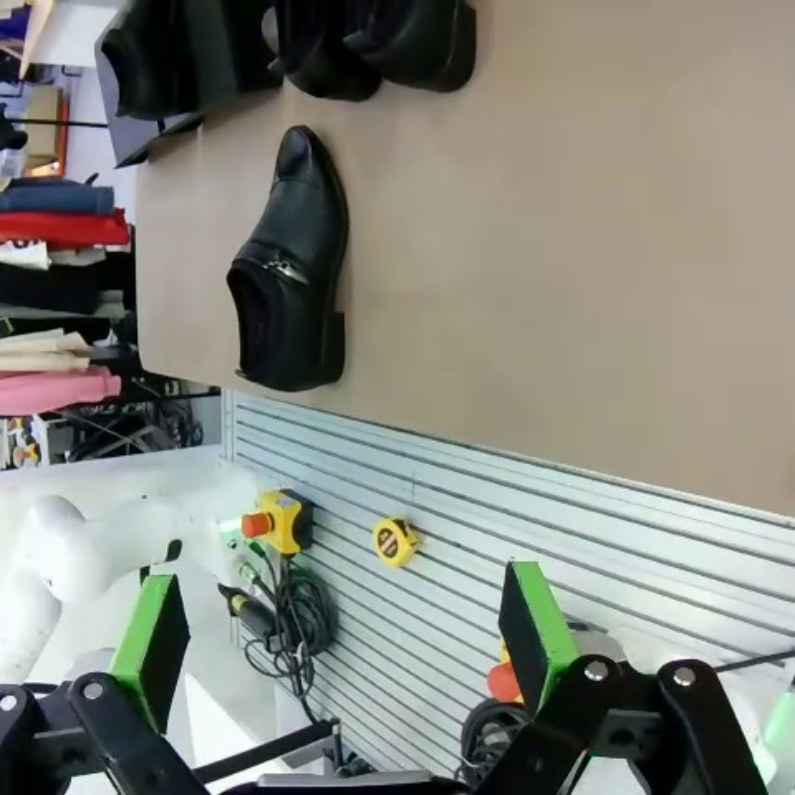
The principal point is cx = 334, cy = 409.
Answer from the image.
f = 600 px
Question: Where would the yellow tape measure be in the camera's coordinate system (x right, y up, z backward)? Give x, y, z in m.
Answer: (0.079, -0.166, -0.739)

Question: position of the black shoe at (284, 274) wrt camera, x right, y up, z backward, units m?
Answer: (-0.046, 0.123, -0.549)

